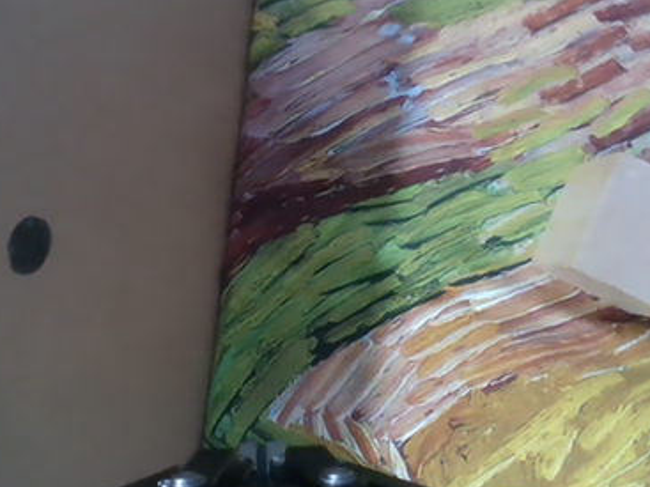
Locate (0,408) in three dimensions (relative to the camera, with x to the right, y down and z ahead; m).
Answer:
(-0.116, 0.059, 0.283)

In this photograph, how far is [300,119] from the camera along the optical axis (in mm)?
427

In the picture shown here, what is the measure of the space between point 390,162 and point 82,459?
21.6 centimetres

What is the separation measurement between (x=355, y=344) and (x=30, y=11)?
235 mm

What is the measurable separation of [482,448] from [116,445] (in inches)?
7.64

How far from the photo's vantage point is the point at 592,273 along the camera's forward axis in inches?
14.85

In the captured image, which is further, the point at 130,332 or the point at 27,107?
the point at 130,332

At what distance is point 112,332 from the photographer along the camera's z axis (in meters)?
0.339

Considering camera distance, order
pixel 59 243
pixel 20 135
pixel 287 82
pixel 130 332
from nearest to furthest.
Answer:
pixel 20 135
pixel 59 243
pixel 130 332
pixel 287 82

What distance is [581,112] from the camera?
43.8 centimetres

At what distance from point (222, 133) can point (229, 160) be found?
0.053 feet

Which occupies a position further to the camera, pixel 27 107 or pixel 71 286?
pixel 71 286

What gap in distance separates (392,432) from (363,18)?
22.2 cm

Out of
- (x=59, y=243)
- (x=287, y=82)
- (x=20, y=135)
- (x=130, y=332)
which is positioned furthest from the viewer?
(x=287, y=82)

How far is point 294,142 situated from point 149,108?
0.320ft

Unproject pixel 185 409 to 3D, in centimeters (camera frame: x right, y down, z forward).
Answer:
(-7.1, 8.4, 40.2)

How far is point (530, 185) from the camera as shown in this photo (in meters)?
0.436

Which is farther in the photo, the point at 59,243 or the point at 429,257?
the point at 429,257

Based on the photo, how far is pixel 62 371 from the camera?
1.023ft

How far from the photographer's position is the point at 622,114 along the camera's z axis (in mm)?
440

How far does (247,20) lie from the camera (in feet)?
1.391

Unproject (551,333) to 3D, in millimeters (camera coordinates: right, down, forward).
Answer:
(120, 48, 434)

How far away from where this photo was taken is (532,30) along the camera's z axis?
438 millimetres
